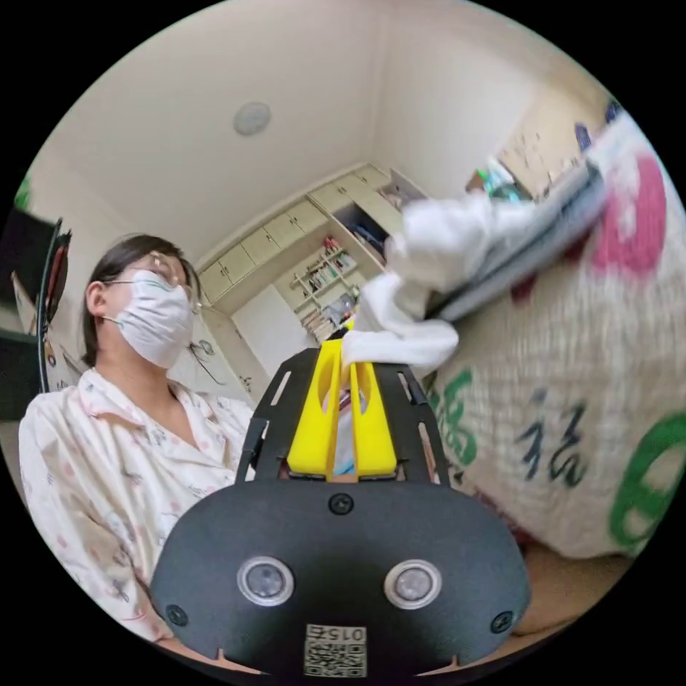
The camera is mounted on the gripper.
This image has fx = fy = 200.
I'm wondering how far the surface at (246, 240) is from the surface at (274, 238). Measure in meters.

Around 0.58 m, point to point.

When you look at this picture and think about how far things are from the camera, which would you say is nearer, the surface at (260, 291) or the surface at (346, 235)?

The surface at (346, 235) is nearer.

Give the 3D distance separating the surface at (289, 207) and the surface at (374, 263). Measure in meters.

They're about 2.04 m apart.

